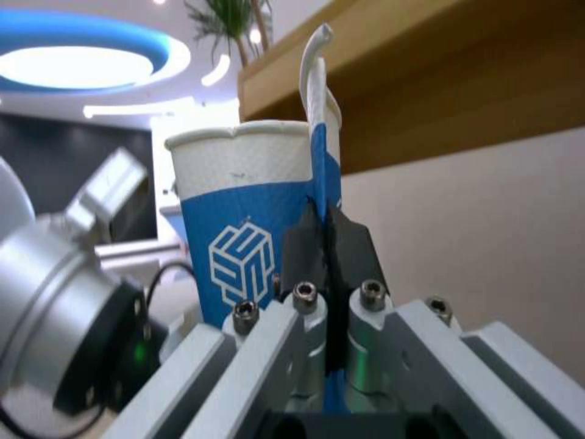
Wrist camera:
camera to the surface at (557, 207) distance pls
84.7 cm
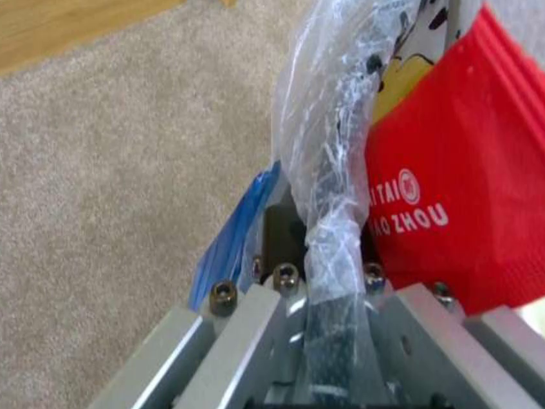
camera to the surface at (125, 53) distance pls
55.7 cm
